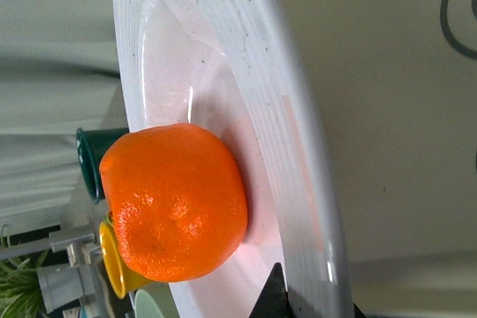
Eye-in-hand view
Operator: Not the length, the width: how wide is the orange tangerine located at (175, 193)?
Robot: 5.4cm
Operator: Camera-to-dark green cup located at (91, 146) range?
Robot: 31.6cm
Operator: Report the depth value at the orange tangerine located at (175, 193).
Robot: 13.2cm
